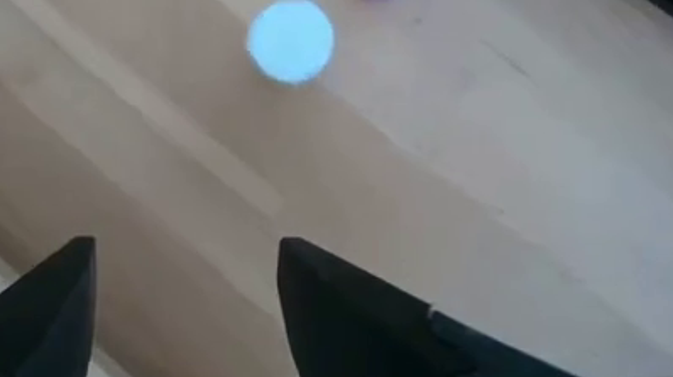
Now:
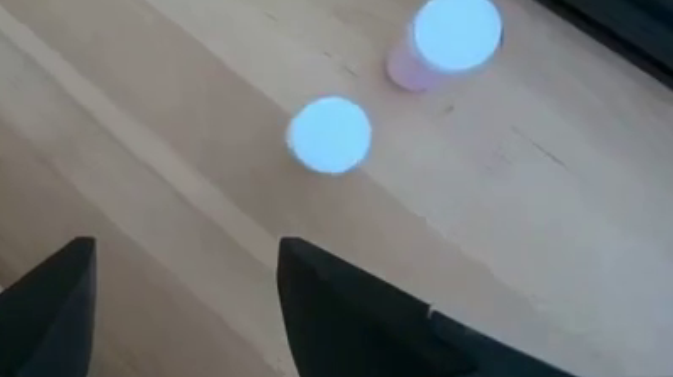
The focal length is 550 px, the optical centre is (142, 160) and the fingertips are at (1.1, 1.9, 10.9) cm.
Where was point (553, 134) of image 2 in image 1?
[520, 41]
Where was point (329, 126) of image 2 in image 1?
[291, 31]
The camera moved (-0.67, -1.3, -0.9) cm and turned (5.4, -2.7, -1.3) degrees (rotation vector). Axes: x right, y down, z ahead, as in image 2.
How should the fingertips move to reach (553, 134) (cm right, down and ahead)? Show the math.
Match in image 1: (520, 41)
Lens distortion: small
Corrected for the turn = (520, 41) rotated by (-5.4, 2.7, 1.3) degrees = (555, 100)
Parallax in y = 100 - 134 = -34 px
Pixels from centre = 100 - 160 = -60 px
Depth = (focal length * move down - pixels from centre * move ahead) / parallax = (550 * (-1.3) - (-60) * (-0.9)) / (-34) = (-715 - 54) / (-34) = -769 / (-34) = 22.6 cm
Right of the camera ~ 17.2 cm
Down from the camera ~ -1.1 cm
Offset = (right, down, depth) - fingertips = (17.2, -1.1, 22.6) - (1.1, 1.9, 10.9) = (16.1, -3.0, 11.7) cm
Between the fingers? no
